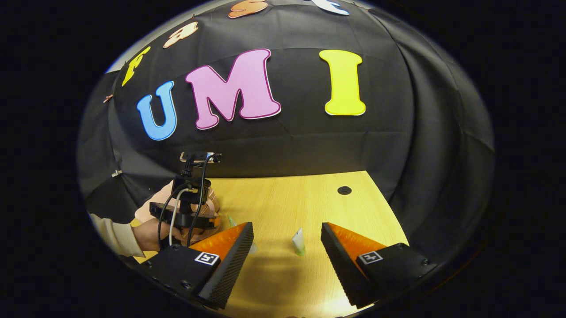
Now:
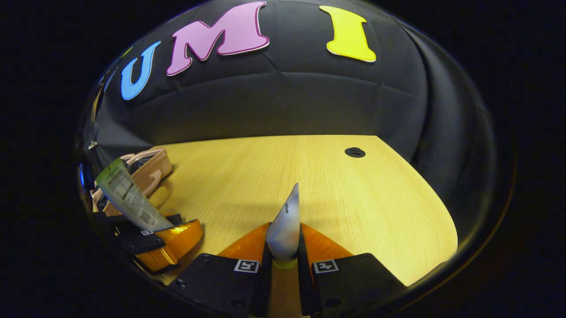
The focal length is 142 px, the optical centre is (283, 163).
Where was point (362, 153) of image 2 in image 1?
[349, 191]
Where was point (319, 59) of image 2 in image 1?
[320, 120]
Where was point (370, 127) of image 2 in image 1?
[361, 164]
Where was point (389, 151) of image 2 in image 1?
[371, 186]
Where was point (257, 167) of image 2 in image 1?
[280, 205]
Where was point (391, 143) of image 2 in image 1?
[379, 174]
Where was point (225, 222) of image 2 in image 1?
[267, 239]
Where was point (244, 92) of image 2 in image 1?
[265, 148]
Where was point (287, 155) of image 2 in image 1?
[298, 195]
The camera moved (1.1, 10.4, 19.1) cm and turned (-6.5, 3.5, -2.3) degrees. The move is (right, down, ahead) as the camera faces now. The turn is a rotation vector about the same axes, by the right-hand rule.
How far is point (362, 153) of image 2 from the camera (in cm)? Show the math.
In image 1: (349, 191)
Lens distortion: too large to triangulate
Estimated depth ≈ 33.6 cm
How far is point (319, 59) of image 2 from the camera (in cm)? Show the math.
In image 1: (320, 120)
Lens distortion: too large to triangulate
Estimated depth ≈ 28.4 cm
